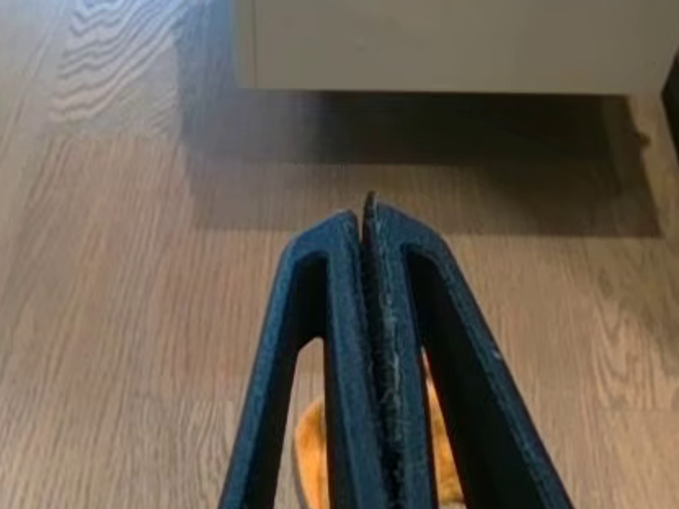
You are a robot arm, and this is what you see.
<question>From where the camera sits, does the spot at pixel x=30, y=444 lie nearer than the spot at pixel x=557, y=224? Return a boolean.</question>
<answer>true</answer>
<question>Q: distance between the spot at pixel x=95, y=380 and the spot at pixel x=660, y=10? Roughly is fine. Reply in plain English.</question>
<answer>Roughly 56 cm in a straight line.</answer>
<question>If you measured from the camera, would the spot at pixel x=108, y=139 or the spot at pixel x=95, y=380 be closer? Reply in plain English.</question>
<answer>The spot at pixel x=95, y=380, by the look of it.</answer>
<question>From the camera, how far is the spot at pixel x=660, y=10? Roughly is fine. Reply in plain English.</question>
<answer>About 89 cm from the camera.</answer>
